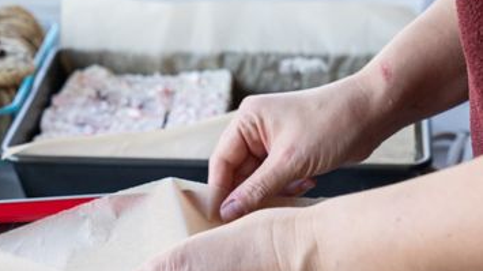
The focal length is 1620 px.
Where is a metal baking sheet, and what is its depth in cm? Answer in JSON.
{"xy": [165, 166], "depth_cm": 123.1}
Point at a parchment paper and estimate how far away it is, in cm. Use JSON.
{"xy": [131, 243], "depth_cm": 104.4}
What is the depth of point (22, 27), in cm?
155.8
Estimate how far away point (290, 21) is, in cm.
152.2
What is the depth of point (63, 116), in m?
1.43
